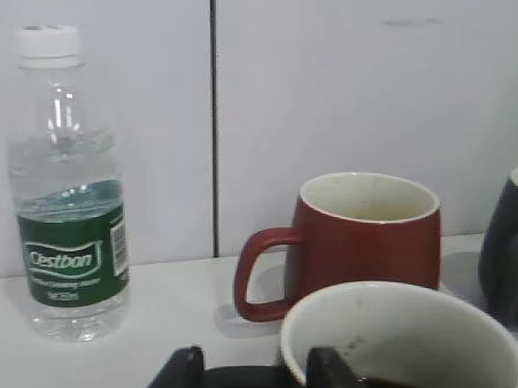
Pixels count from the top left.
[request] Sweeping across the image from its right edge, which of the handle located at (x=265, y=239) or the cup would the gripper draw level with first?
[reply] The cup.
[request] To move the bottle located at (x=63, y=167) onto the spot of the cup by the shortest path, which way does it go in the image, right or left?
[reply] Right.
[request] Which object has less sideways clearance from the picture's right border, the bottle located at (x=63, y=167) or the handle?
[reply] The handle.
